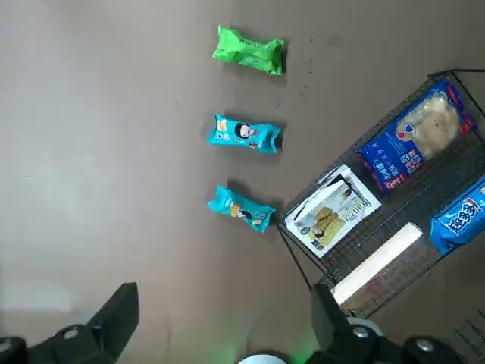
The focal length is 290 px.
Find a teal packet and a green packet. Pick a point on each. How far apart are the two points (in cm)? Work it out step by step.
Teal packet: at (229, 204), depth ≈ 55.2 cm
Green packet: at (263, 57), depth ≈ 50.3 cm
Gap across the image ≈ 26.3 cm
Depth gap = 55.2 - 50.3 = 4.9 cm
Distance = √(gap across the image² + depth gap²) = √(26.3² + 4.9²) = 26.8 cm
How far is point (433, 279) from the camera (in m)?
0.62
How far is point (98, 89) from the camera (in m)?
0.56
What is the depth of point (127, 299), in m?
0.12
